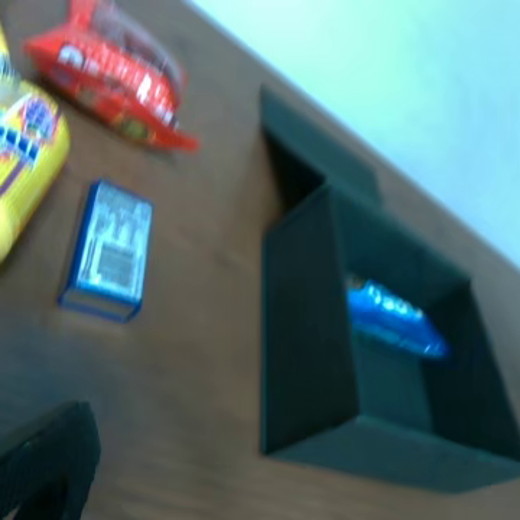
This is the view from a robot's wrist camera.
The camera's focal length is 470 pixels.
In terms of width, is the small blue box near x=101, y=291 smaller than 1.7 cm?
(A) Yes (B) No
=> B
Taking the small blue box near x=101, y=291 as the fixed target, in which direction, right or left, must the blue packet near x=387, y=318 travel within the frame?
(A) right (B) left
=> B
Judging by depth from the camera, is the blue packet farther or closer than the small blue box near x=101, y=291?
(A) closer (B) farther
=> B
